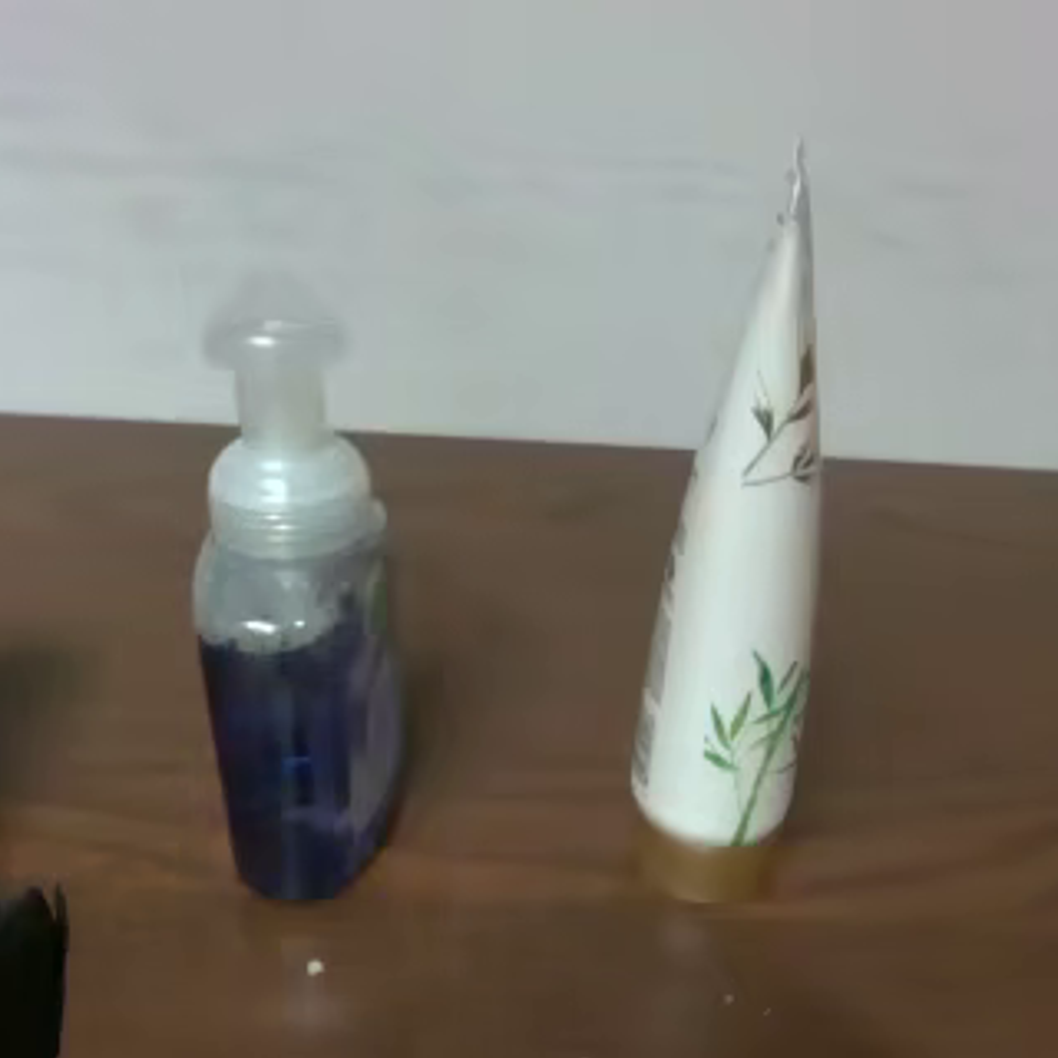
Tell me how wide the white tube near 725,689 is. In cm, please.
3
